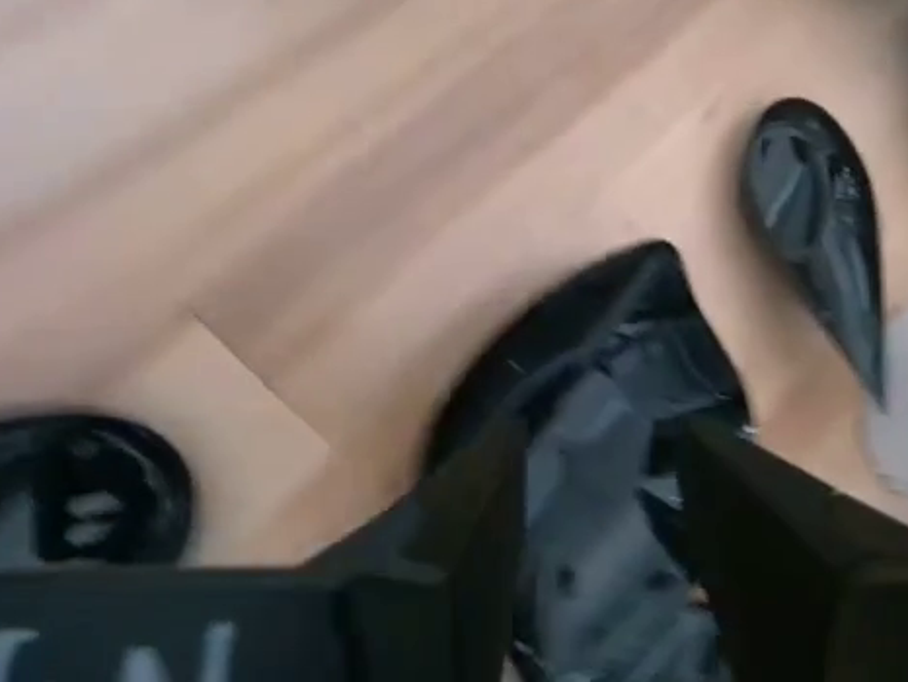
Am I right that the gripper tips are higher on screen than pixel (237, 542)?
Yes.
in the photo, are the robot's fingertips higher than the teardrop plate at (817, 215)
No.
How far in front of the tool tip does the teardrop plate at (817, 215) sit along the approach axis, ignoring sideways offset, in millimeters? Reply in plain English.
The gripper's remaining advance to be level with the teardrop plate at (817, 215) is 97 millimeters.
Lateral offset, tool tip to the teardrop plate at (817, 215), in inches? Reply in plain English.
To line the gripper up with the teardrop plate at (817, 215), it needs to move 2.8 inches to the right.
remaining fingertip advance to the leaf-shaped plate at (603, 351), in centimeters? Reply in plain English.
The approach-axis offset between the TCP and the leaf-shaped plate at (603, 351) is 3.4 centimeters.
